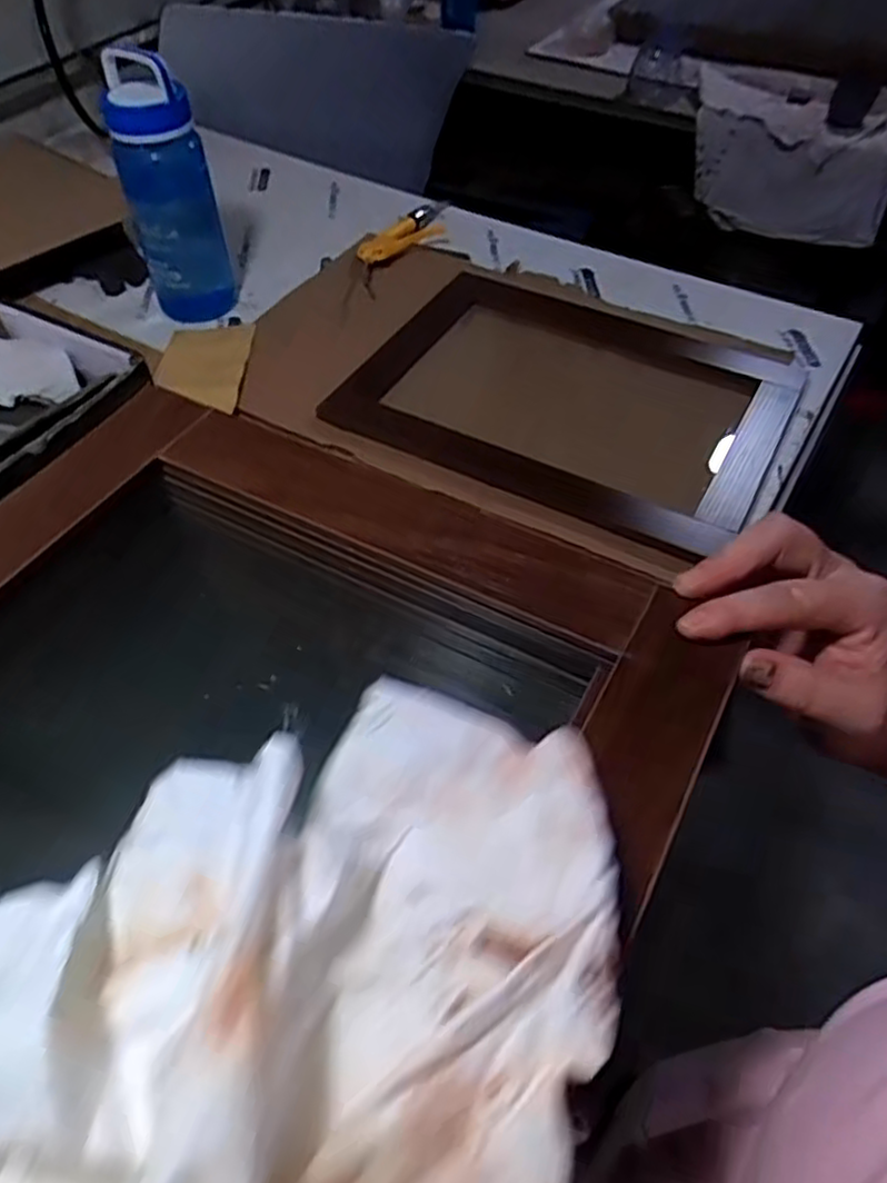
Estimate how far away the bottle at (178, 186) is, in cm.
92.8
